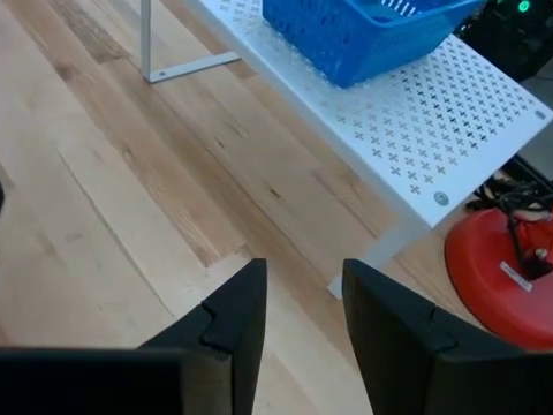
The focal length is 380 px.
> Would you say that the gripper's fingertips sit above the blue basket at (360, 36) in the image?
No.
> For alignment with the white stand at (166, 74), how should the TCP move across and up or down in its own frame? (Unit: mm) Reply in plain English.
To line the gripper up with the white stand at (166, 74) in its own frame, it should move 130 mm to the left and 50 mm up.
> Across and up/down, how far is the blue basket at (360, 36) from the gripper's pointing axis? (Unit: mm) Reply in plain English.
Aligning the claw with the blue basket at (360, 36) in the gripper's frame takes 43 mm to the right and 74 mm up.
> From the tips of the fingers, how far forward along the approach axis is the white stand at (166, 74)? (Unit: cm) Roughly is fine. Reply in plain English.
For the fingertips to be even with the white stand at (166, 74), the arm must advance 36 cm.
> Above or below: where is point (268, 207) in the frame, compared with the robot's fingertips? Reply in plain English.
In the frame, point (268, 207) is above the robot's fingertips.
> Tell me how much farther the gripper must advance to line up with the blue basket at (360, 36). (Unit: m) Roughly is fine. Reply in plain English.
The forward offset of the blue basket at (360, 36) from the gripper's fingertips along the tool axis is 0.15 m.
